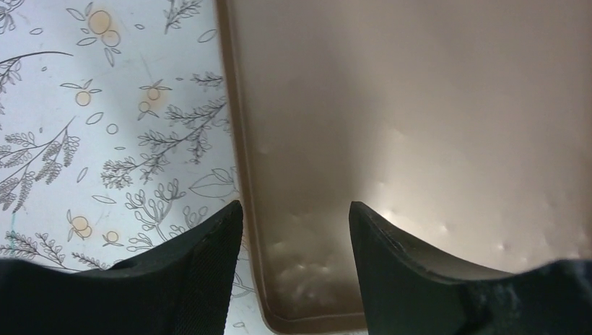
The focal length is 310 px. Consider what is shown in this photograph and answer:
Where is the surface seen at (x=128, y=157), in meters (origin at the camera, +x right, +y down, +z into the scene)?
(-0.096, -0.006, 0.177)

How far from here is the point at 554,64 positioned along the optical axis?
0.537 ft

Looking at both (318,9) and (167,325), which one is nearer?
(167,325)

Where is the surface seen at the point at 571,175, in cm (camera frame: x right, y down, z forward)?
(15.4, 0.4, 17.1)

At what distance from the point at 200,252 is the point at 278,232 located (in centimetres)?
9.8

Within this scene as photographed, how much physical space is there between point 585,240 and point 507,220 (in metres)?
0.046

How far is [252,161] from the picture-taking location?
175mm

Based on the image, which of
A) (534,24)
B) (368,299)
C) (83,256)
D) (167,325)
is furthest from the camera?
(83,256)

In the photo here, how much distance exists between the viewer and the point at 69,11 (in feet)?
0.548

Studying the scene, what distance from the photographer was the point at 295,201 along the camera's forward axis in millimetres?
178

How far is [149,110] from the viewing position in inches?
6.82

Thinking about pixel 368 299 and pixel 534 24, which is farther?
pixel 534 24

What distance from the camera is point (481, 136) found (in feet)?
0.558

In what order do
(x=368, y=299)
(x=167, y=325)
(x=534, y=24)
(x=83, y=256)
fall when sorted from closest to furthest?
(x=167, y=325)
(x=368, y=299)
(x=534, y=24)
(x=83, y=256)

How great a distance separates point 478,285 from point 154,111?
17.3 cm

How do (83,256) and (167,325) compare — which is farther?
(83,256)

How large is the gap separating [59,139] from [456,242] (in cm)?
23.5

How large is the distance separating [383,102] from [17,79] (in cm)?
20.2

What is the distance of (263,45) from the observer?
0.167 m

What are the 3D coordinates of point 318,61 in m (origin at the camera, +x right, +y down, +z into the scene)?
(0.012, -0.057, 0.167)

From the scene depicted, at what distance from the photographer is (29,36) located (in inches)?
6.67

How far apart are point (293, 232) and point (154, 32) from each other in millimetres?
133

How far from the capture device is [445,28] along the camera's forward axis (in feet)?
0.536
